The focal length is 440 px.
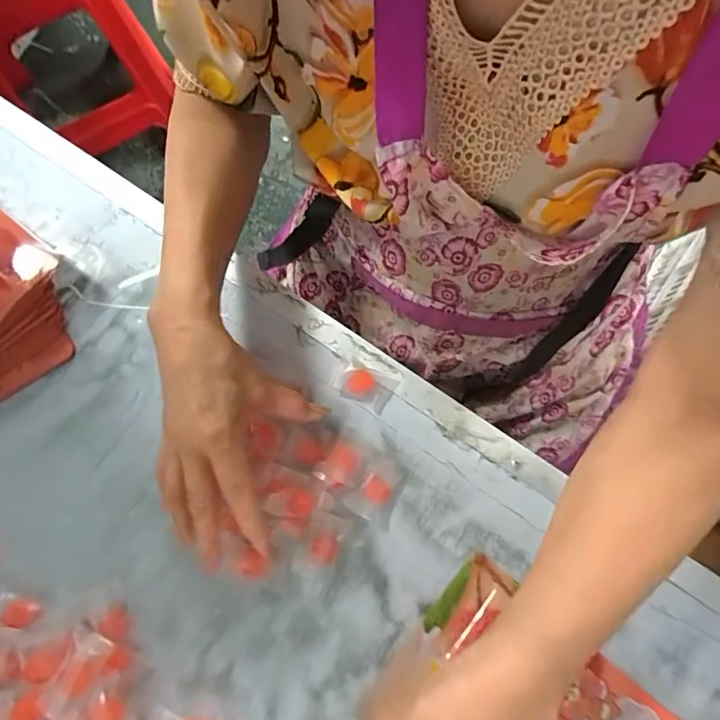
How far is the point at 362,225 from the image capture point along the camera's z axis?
39.2cm

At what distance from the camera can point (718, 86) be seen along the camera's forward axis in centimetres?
16.6

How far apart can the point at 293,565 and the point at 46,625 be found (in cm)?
18.8

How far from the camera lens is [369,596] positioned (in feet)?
1.145

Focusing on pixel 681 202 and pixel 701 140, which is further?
pixel 681 202

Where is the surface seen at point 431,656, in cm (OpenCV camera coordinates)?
(5.5, 22.9, 33.9)

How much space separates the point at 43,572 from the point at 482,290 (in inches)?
16.57

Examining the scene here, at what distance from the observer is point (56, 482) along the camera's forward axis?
0.365 meters

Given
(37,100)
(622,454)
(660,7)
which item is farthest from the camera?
(37,100)

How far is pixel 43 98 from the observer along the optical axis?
3.780 ft

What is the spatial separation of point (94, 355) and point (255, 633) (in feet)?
0.871

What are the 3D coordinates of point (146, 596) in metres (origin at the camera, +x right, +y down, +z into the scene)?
(-0.168, 0.186, 0.345)

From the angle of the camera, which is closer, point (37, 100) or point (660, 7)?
point (660, 7)

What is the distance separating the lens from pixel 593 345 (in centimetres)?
44.5

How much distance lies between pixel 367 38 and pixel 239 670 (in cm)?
43.6

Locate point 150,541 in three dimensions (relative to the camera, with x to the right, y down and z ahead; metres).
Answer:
(-0.171, 0.149, 0.359)

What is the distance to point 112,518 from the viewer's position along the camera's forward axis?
1.187 feet

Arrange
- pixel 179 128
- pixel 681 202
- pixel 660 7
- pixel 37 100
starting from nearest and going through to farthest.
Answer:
pixel 660 7
pixel 681 202
pixel 179 128
pixel 37 100

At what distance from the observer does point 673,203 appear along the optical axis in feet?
0.714

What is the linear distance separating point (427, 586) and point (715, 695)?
23.5cm

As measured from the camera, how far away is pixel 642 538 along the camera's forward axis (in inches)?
9.04

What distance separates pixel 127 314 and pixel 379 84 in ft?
0.946
